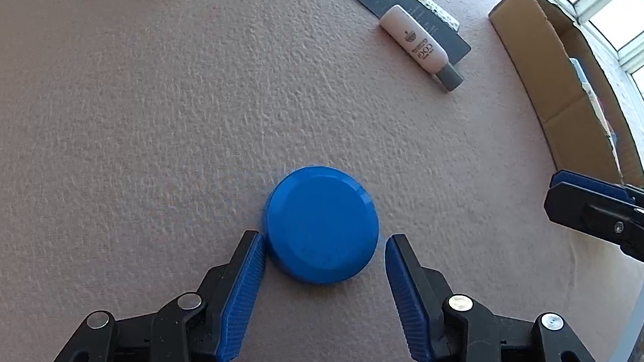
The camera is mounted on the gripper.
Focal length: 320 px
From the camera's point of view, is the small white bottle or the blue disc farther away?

The small white bottle.

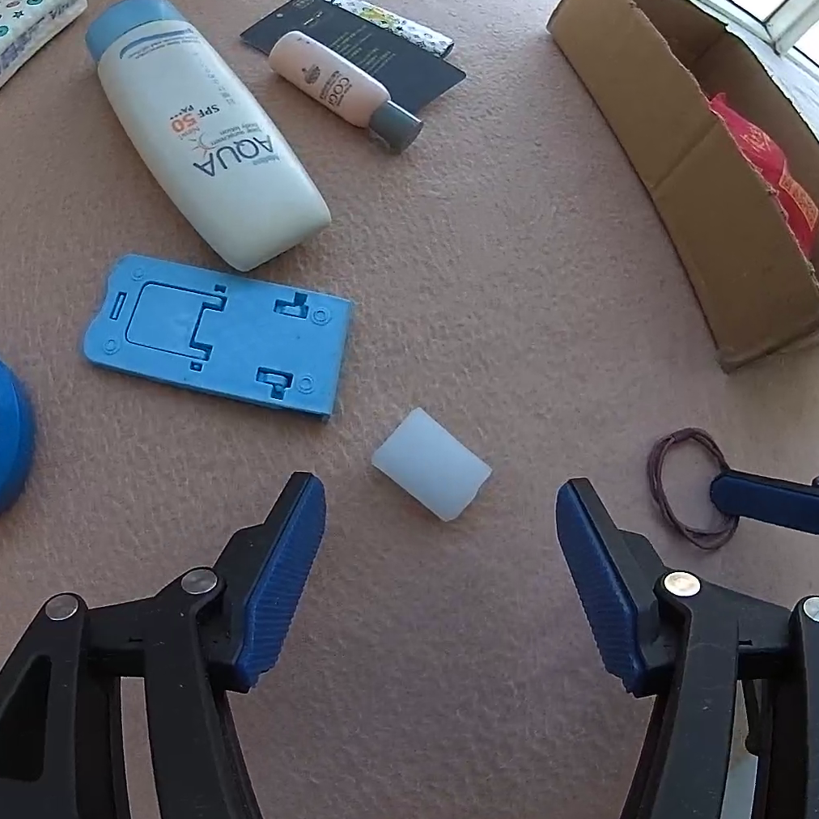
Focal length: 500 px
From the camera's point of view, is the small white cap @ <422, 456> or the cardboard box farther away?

The cardboard box.

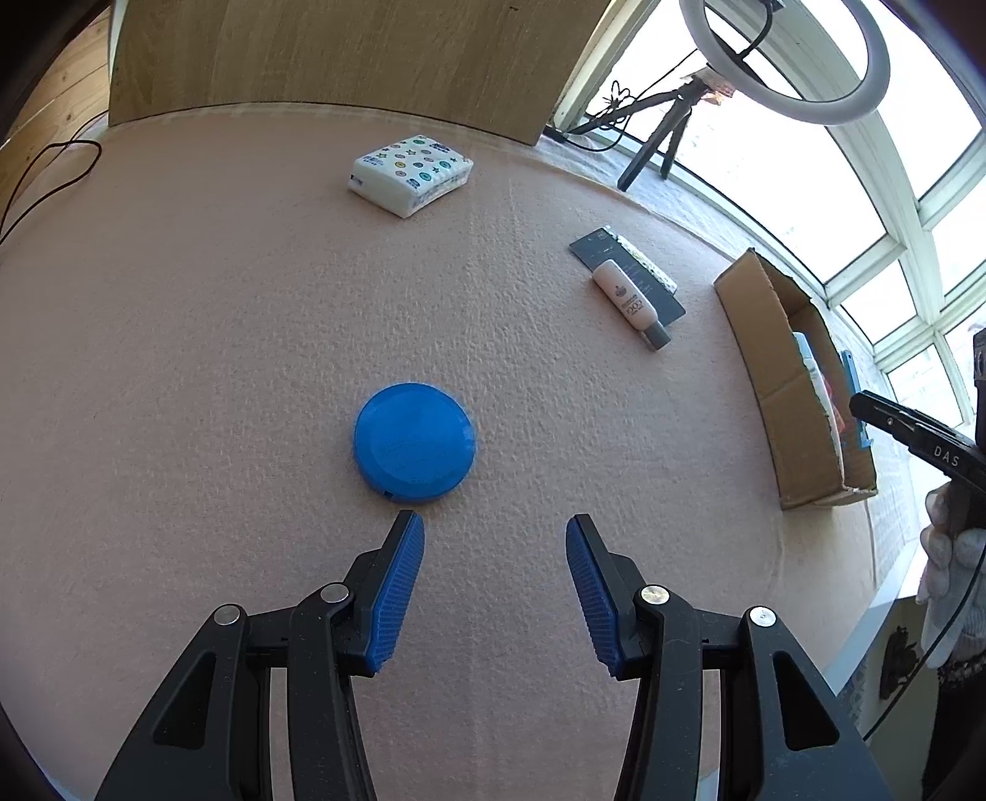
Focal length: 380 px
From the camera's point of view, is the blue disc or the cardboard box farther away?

The cardboard box.

